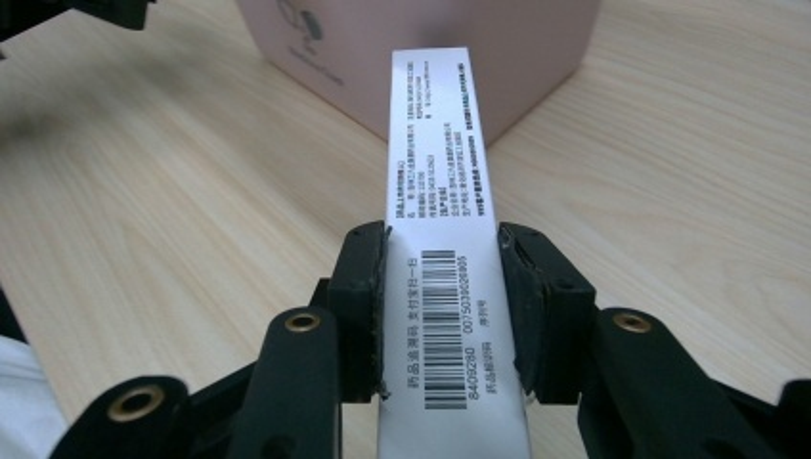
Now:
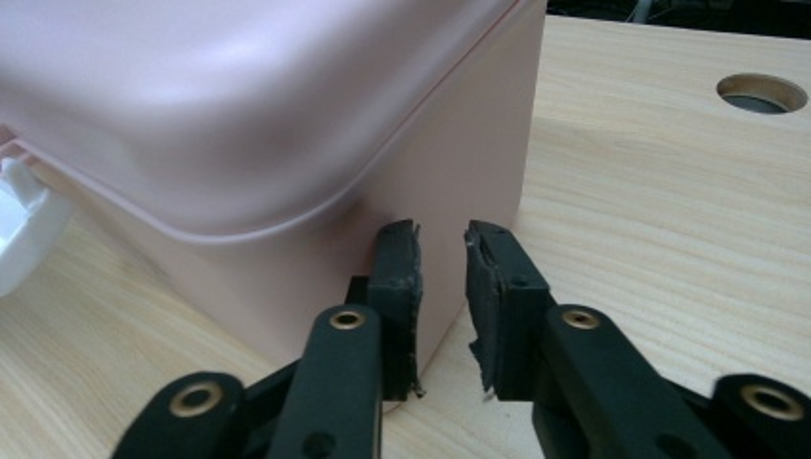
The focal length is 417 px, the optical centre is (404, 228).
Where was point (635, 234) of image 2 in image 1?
[677, 93]
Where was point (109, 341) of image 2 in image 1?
[252, 111]
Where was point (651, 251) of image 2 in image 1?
[686, 106]
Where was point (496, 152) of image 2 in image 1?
out of view
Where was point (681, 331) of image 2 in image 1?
[691, 159]
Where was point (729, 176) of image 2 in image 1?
[782, 60]
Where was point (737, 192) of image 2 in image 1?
[783, 72]
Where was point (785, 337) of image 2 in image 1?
[774, 172]
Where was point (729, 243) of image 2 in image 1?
[757, 108]
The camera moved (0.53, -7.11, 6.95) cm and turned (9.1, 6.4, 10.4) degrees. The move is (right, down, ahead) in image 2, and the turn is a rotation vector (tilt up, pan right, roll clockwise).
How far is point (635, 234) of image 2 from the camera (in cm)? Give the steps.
Same point in image 1: (677, 93)
Lens distortion: small
With the camera's turn undone = (677, 93) rotated by (-9.1, -6.4, -10.4) degrees = (585, 131)
Parallax in y = 131 - 234 = -103 px
Pixels from centre = 131 - 228 = -97 px
Depth = (focal length * move down - pixels from centre * move ahead) / parallax = (417 * (-7.11) - (-97) * 6.95) / (-103) = (-2964.87 - (-674.15)) / (-103) = -2290.72 / (-103) = 22.2 cm
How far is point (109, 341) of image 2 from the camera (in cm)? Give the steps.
Same point in image 1: (252, 111)
Lens distortion: small
With the camera's turn undone = (252, 111) rotated by (-9.1, -6.4, -10.4) degrees = (188, 210)
Parallax in y = 210 - 341 = -131 px
Pixels from centre = 210 - 228 = -18 px
Depth = (focal length * move down - pixels from centre * move ahead) / parallax = (417 * (-7.11) - (-18) * 6.95) / (-131) = (-2964.87 - (-125.1)) / (-131) = -2839.77 / (-131) = 21.7 cm
